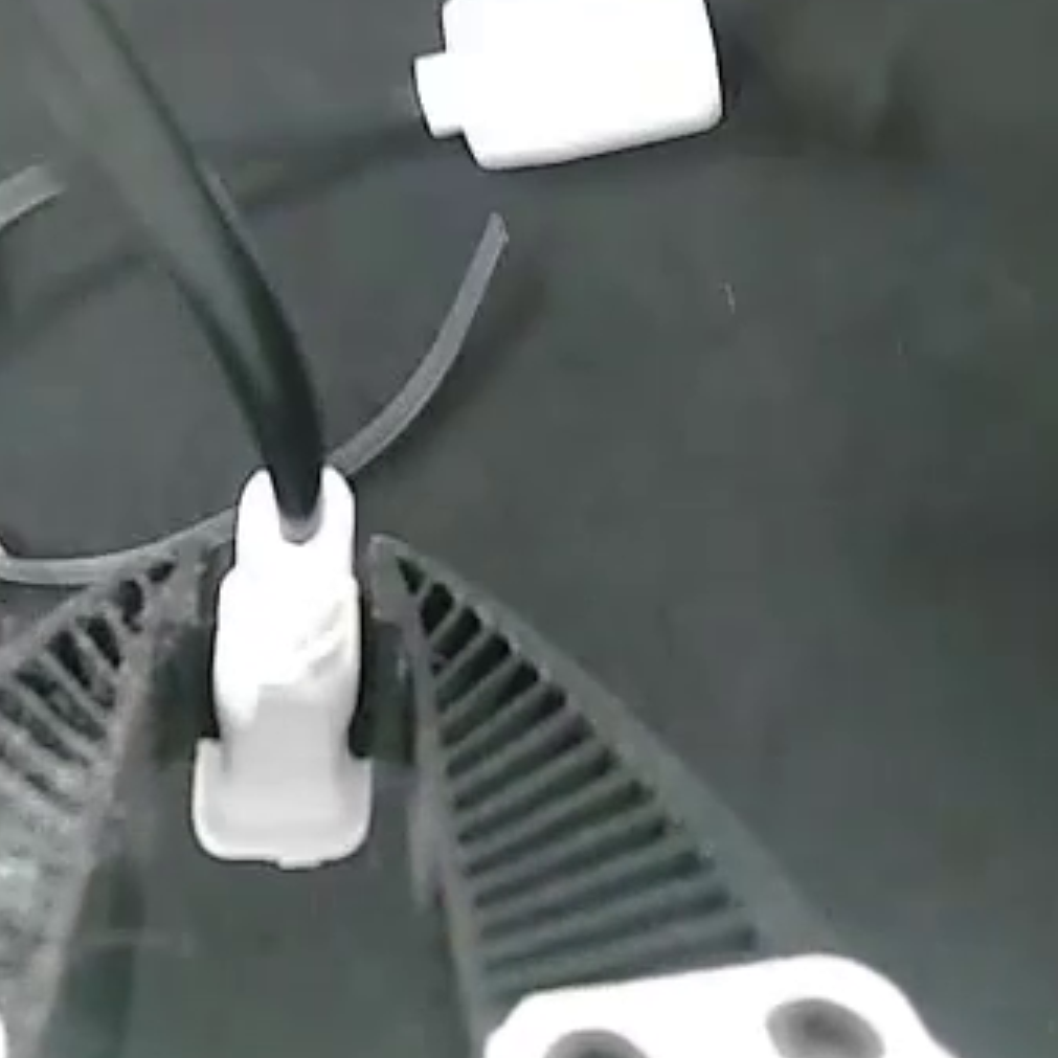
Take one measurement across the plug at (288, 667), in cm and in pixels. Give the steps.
Physical span ≈ 1.2 cm
Edge pixels: (211, 667), (359, 667)
Apparent span = 359 - 211 = 148 px
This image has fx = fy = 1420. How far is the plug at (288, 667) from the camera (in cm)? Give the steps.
Depth = focal length × physical span / apparent span = 1420 × 1.2 / 148 = 11.5 cm
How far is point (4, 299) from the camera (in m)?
0.287
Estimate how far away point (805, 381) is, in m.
0.237
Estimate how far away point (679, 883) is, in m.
0.085
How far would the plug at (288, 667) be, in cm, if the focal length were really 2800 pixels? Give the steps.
Depth = focal length × physical span / apparent span = 2800 × 1.2 / 148 = 22.7 cm
